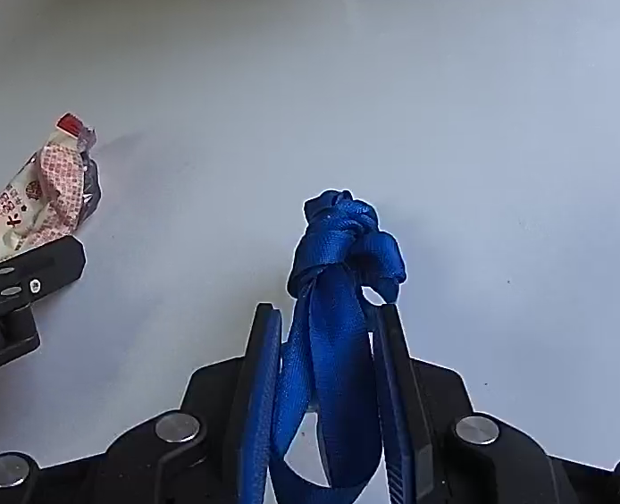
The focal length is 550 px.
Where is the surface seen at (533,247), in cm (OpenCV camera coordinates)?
(7.1, 0.0, 16.6)

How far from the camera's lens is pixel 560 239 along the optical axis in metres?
0.164

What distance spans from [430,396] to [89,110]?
278mm

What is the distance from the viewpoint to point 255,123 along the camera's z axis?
0.241 metres

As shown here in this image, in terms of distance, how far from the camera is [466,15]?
240mm

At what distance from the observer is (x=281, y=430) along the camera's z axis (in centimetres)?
10.9

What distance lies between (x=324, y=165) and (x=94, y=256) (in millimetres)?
107

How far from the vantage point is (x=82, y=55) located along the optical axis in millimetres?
346

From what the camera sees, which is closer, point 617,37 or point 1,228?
point 617,37

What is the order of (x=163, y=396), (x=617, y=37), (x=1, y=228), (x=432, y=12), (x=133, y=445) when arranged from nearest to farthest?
(x=133, y=445), (x=163, y=396), (x=617, y=37), (x=1, y=228), (x=432, y=12)

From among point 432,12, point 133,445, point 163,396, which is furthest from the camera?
point 432,12

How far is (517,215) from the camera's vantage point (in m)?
0.174

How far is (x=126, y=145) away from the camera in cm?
26.3

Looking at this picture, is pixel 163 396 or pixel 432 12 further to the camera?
pixel 432 12

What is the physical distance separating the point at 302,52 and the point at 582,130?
0.470ft

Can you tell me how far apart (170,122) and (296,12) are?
95mm

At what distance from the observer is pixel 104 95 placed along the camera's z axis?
302 millimetres

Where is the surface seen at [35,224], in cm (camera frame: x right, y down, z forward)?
(-12.6, -1.0, 22.9)

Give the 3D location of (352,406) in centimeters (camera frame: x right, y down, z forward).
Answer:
(0.9, 3.2, 11.2)

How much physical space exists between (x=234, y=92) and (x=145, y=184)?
6.4cm

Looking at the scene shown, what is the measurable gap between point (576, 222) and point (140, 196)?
180 millimetres

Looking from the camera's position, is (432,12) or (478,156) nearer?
(478,156)

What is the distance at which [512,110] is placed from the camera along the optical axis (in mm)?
199
